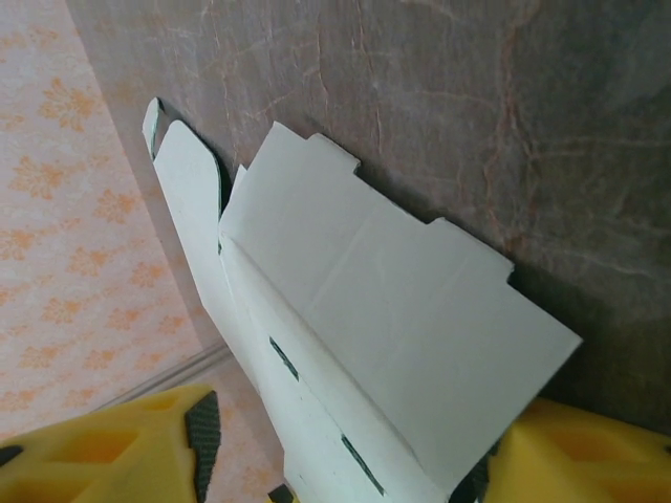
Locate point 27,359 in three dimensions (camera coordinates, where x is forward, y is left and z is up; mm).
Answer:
(611, 470, -169)

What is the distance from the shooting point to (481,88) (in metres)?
0.066

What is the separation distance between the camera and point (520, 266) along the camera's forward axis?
0.075 meters

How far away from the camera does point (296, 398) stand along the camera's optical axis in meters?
0.169

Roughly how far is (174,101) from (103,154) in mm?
342

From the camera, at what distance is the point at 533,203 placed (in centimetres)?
6.8

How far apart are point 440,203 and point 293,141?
0.172ft

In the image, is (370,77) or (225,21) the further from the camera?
(225,21)

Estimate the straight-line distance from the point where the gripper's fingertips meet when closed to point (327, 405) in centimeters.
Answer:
2.3

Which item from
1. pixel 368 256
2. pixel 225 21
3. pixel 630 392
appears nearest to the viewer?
pixel 630 392

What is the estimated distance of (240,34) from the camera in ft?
0.413

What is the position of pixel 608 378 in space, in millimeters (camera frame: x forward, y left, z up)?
(70, -46, -23)

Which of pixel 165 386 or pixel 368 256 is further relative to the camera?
pixel 165 386

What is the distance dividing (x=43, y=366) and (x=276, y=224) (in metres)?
0.709

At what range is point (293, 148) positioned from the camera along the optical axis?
0.118m

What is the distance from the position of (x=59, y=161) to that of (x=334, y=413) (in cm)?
50.5

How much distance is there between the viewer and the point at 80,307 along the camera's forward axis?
61.2 cm

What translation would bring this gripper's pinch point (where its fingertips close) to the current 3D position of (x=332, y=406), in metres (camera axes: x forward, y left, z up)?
(0.018, 0.002, -0.008)

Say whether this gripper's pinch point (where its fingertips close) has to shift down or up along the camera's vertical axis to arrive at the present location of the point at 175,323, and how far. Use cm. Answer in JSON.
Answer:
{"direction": "down", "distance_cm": 10.4}

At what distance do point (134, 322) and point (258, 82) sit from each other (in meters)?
0.674

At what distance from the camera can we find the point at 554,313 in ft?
0.241

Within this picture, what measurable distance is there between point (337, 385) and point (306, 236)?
39 mm

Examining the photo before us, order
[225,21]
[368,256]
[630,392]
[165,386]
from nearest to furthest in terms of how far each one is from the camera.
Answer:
[630,392] < [368,256] < [225,21] < [165,386]

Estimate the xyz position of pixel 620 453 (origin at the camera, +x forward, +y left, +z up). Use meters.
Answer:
(0.064, -0.044, -0.032)

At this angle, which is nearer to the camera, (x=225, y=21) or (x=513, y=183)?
(x=513, y=183)

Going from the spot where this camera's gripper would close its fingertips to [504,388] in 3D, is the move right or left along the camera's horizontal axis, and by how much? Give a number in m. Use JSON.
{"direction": "right", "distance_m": 0.029}

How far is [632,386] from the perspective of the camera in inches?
2.63
